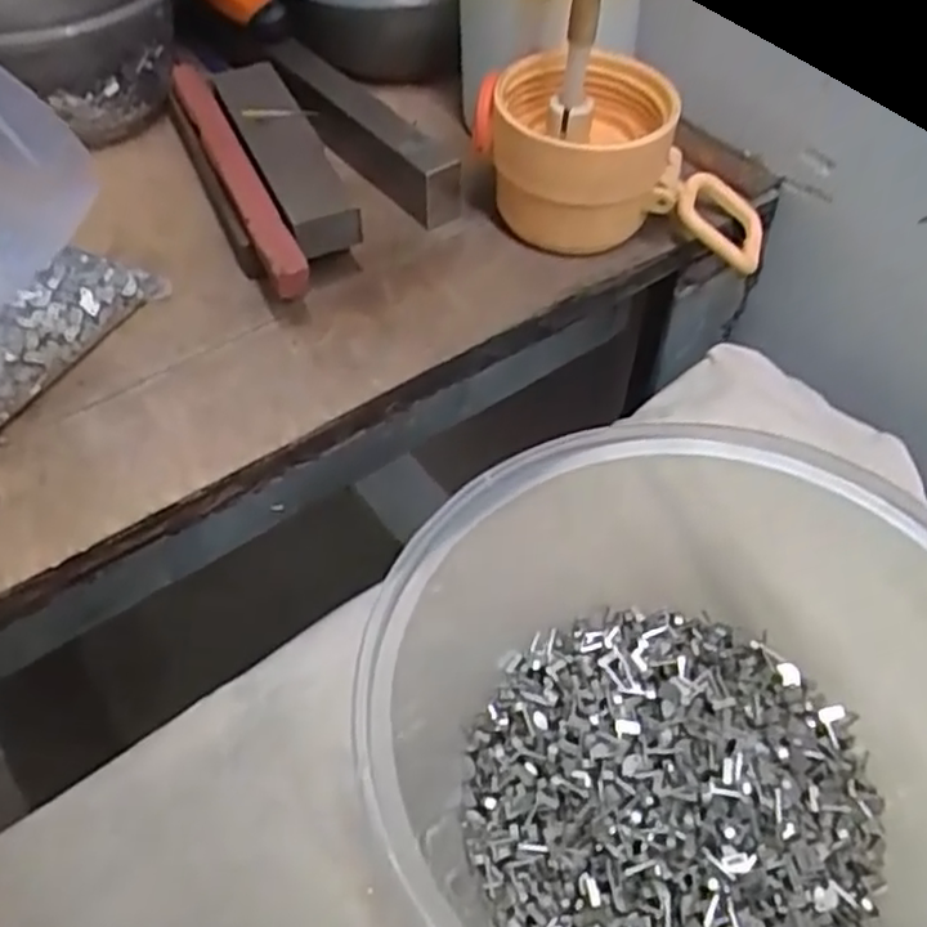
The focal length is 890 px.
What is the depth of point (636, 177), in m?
0.29
